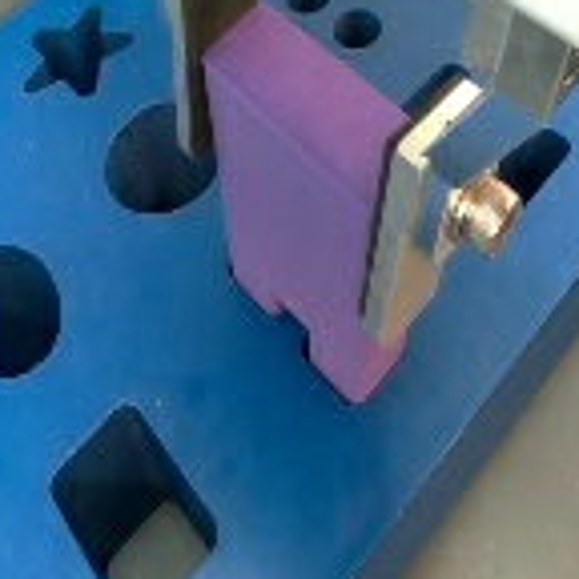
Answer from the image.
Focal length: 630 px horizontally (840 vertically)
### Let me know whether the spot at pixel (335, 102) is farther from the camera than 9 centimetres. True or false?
True.

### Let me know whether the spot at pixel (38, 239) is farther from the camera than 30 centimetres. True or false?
False.

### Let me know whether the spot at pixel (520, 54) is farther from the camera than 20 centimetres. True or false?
False.

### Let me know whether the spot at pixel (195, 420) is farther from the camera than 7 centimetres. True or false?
True.

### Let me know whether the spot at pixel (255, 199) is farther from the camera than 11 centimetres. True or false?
True.

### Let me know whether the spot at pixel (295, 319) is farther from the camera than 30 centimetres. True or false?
False.

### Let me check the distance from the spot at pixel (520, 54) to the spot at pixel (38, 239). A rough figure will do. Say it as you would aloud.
Sixteen centimetres.

